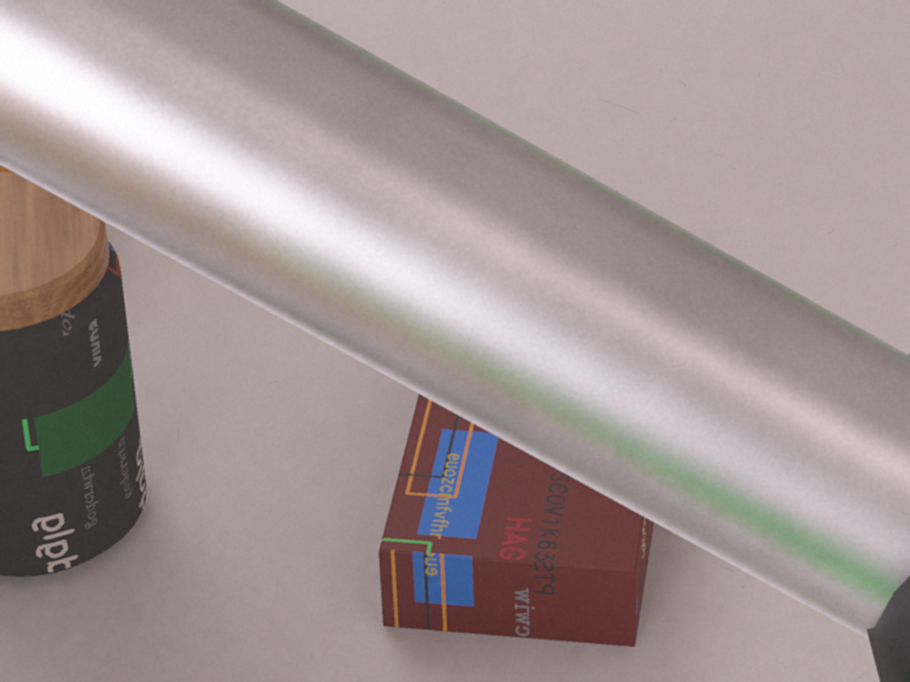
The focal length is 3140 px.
depth to the surface at [313, 489]: 115.1 centimeters
the surface at [23, 294] distance from lens: 104.2 centimeters
the surface at [627, 515] depth estimate: 108.0 centimeters
the surface at [629, 617] z-depth: 107.1 centimeters
closer: the surface at [80, 232] or the surface at [569, 52]: the surface at [80, 232]
the surface at [491, 496] depth (from camera): 109.0 centimeters
